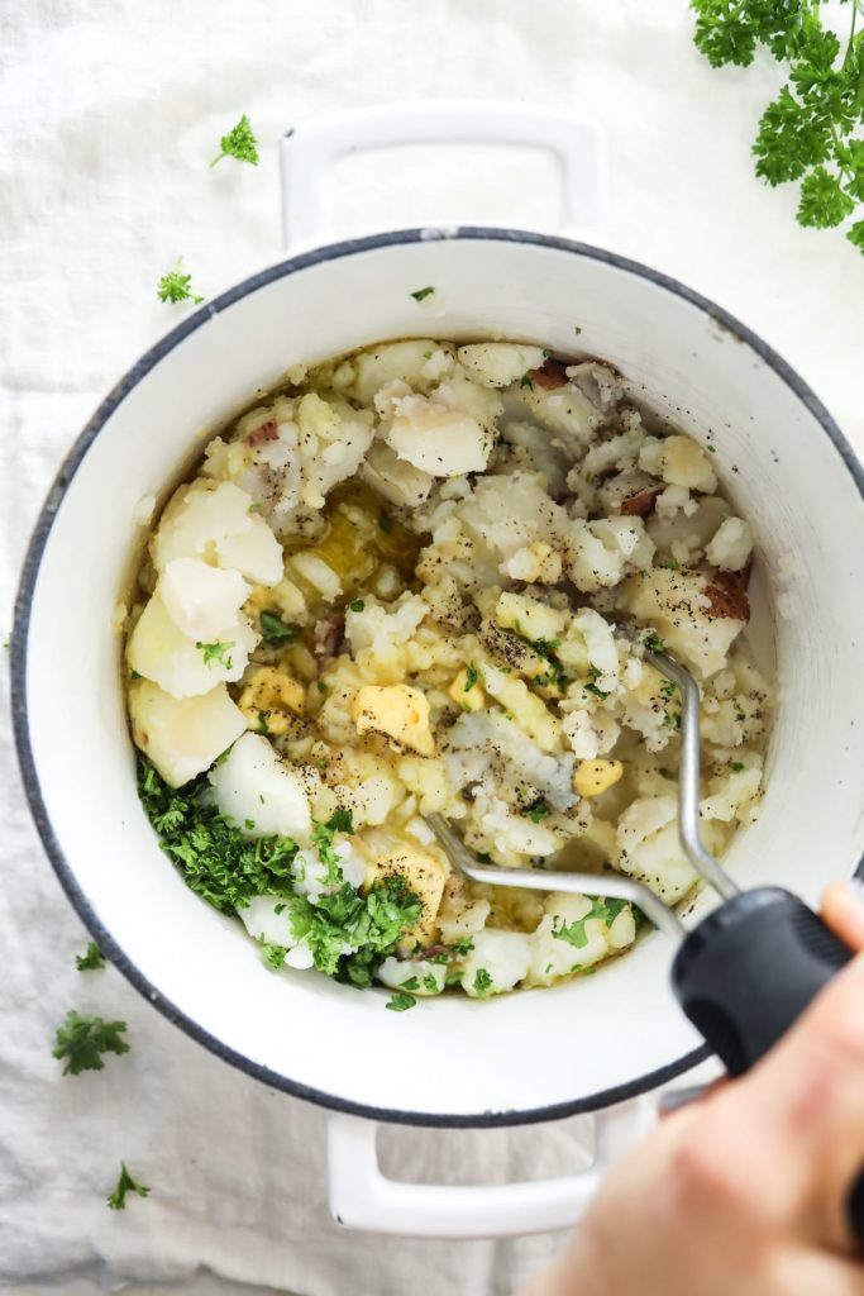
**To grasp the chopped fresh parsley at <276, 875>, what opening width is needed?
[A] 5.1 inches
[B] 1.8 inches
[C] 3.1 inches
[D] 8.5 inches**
B

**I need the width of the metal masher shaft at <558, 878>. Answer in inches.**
0.2 inches

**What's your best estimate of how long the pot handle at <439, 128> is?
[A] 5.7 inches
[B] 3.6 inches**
B

